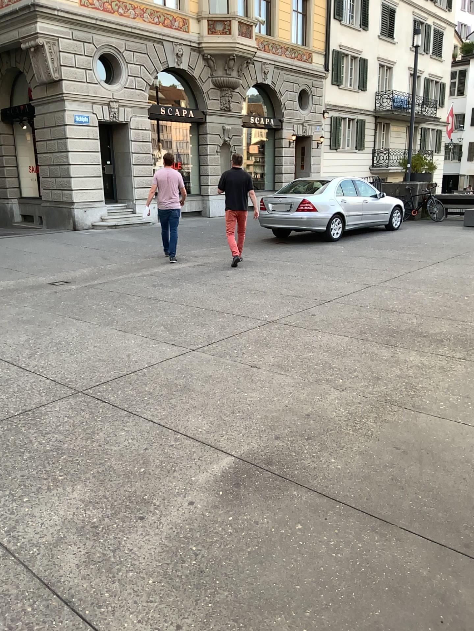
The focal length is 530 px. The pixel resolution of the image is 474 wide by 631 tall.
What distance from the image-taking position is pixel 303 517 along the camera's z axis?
228cm

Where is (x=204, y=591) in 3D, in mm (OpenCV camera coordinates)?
(-119, 999, 1889)

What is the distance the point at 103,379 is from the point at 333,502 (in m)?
2.12

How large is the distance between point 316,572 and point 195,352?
2.66 metres

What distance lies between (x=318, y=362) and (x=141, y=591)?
255 cm

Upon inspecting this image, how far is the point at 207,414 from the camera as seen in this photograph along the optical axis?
3.30 meters

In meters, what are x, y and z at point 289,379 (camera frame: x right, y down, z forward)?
(0.37, 0.48, 3.83)

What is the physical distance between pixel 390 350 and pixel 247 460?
6.88ft

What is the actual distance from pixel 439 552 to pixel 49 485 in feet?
5.84

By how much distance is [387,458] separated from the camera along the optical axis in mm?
2723

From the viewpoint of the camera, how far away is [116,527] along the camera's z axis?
225 centimetres

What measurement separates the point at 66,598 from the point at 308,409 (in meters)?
1.85

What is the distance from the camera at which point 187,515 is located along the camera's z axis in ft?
7.60

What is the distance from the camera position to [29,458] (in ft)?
9.20

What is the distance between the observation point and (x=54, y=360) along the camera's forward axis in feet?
14.2

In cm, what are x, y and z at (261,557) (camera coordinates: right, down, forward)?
(9, 95, 206)

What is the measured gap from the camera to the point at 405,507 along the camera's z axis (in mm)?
2322

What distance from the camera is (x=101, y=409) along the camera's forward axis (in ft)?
11.1
